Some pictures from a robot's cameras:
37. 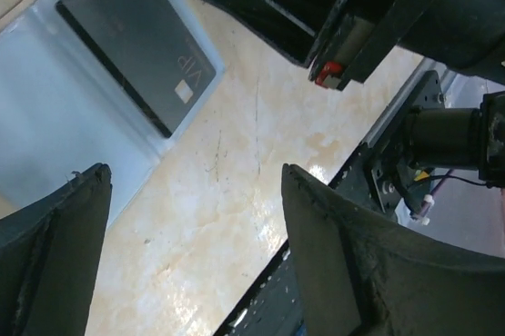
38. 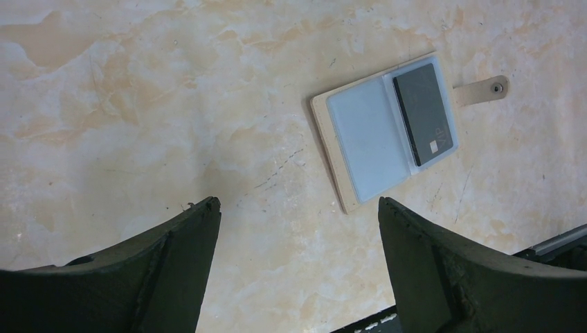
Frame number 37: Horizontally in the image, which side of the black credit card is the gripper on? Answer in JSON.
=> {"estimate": "right"}
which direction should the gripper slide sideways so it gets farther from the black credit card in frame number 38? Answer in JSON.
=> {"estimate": "left"}
